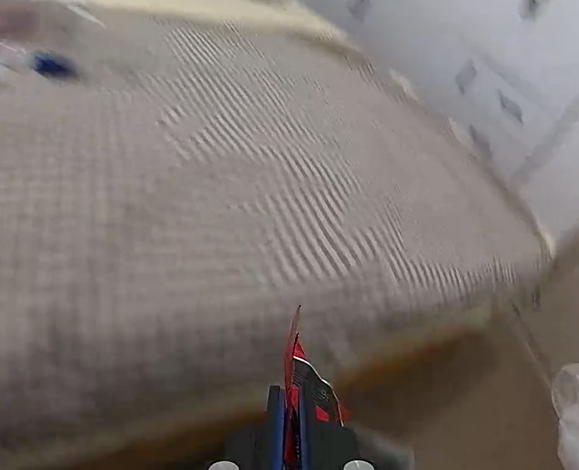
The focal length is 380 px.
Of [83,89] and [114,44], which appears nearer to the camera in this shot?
[83,89]

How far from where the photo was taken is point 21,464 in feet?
0.532

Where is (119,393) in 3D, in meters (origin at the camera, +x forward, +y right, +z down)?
(0.191, -0.099, 0.088)

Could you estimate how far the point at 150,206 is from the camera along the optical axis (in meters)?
0.252

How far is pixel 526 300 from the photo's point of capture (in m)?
1.261

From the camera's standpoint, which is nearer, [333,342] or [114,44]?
[333,342]

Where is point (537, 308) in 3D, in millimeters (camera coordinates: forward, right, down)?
(1220, 949, 239)

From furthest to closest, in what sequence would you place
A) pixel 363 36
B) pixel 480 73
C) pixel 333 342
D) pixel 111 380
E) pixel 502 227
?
pixel 363 36
pixel 480 73
pixel 502 227
pixel 333 342
pixel 111 380

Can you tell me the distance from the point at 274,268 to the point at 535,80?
1463 mm

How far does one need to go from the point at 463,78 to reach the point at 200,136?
58.04 inches

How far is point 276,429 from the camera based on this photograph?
0.294 ft

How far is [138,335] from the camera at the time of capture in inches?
7.62

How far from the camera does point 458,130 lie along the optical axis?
917 mm

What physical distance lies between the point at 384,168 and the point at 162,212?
0.334 m

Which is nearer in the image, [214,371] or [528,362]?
[214,371]

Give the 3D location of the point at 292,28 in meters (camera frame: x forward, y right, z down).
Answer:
(0.923, 0.007, -0.559)

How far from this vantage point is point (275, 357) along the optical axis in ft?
0.832

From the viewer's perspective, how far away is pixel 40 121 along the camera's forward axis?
270 millimetres

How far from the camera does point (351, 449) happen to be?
82mm

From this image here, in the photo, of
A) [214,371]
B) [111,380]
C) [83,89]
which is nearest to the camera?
[111,380]

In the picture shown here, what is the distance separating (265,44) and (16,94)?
587mm

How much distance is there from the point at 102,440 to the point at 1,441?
0.231 ft

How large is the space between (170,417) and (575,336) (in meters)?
1.438
